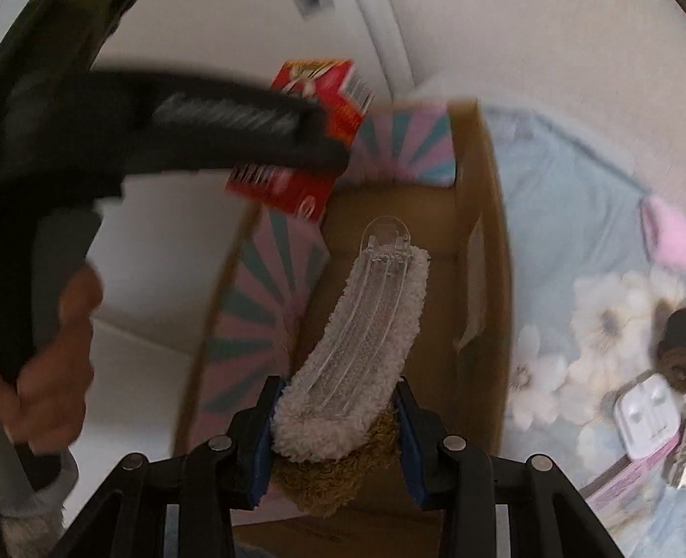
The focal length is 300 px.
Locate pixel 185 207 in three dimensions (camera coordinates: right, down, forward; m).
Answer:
(-0.182, -0.087, 0.315)

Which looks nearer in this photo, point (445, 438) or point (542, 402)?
point (445, 438)

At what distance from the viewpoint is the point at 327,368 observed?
0.334 feet

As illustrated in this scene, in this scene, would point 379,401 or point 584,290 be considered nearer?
point 379,401

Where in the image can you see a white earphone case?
[646, 415]

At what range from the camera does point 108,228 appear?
9.05 inches

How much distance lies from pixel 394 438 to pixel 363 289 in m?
0.065

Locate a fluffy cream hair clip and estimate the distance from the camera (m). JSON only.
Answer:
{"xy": [355, 351], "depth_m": 0.107}

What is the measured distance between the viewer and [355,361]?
103 millimetres

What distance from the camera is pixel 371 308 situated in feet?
0.406

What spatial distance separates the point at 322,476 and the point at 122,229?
295mm

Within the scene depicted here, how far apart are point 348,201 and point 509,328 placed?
0.870 ft

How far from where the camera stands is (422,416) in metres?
0.083

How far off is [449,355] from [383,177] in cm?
21.8

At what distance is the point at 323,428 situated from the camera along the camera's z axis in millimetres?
81

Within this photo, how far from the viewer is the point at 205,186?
33.6 centimetres

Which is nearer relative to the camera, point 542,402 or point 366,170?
point 542,402

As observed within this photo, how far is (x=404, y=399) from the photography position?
0.304 ft

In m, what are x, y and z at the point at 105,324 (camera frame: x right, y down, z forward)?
(-0.234, 0.040, 0.230)
